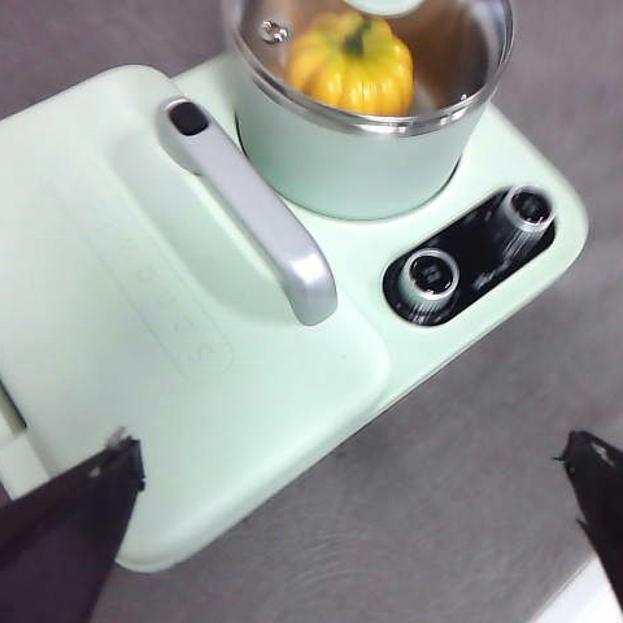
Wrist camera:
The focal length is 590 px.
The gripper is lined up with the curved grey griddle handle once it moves 2.1 inches left and 0.7 inches up.
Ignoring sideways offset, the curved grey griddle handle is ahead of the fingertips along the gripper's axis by 7.3 inches.
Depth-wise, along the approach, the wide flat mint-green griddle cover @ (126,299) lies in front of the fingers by 7.2 inches.
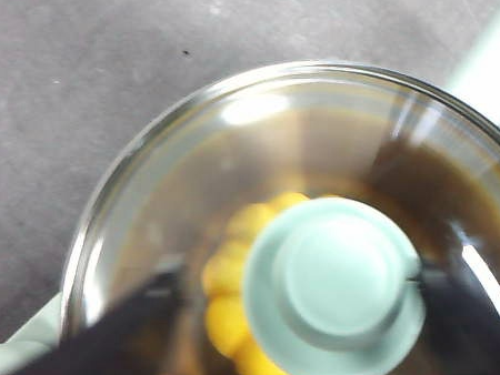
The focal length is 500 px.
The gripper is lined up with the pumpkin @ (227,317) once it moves 0.9 inches left and 1.2 inches down.
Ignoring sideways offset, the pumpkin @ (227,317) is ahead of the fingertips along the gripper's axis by 0.9 inches.
